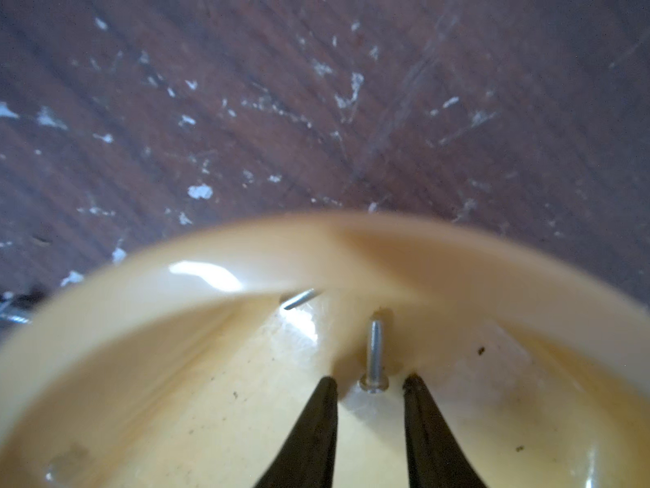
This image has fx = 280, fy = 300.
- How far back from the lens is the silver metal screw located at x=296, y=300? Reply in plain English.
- About 3.5 inches from the camera.
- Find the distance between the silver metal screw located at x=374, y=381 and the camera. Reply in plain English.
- About 3.6 inches.
